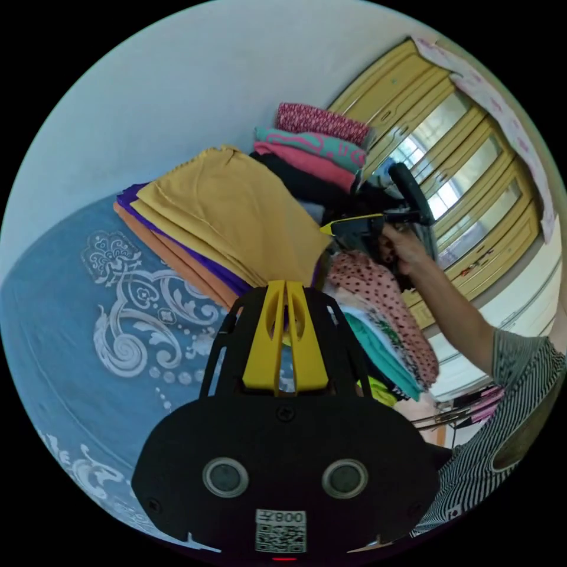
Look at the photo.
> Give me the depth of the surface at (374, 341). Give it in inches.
Roughly 12.0 in.
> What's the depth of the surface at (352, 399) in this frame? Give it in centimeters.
Maybe 5.0 cm.
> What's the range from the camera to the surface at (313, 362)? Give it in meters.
Close to 0.070 m.
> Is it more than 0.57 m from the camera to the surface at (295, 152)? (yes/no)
yes
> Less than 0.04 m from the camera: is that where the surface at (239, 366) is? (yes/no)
no
